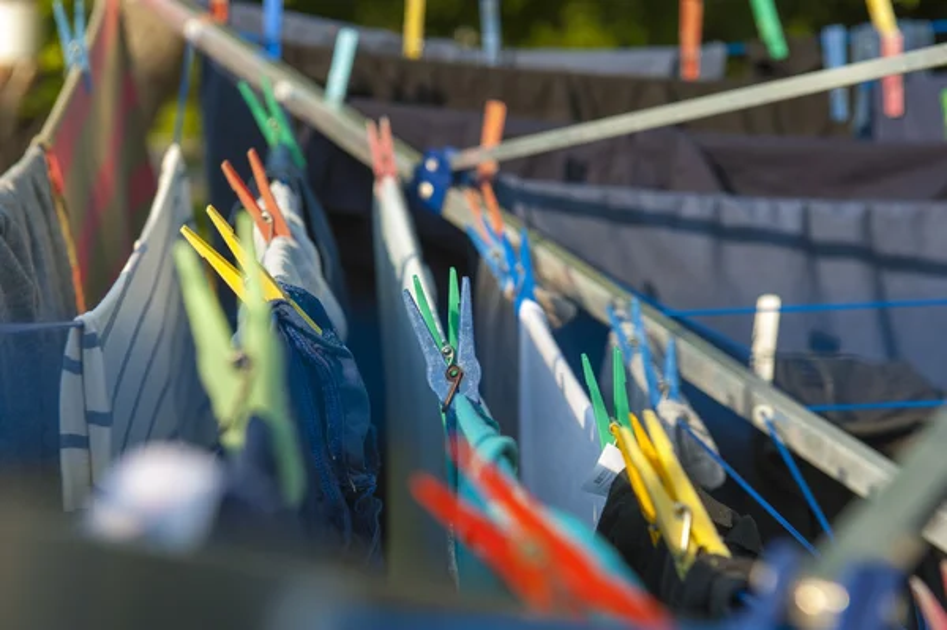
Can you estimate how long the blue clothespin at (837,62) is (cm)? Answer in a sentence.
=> Based on the photo, the length of the blue clothespin at (837,62) is estimated at 8.0 cm.
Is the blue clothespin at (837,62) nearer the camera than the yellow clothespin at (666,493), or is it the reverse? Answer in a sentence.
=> Of the blue clothespin at (837,62) and the yellow clothespin at (666,493), the shallower in depth is the yellow clothespin.
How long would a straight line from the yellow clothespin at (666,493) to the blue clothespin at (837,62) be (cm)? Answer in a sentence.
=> The blue clothespin at (837,62) lies at a distance from the yellow clothespin at (666,493) of about 80.1 cm.
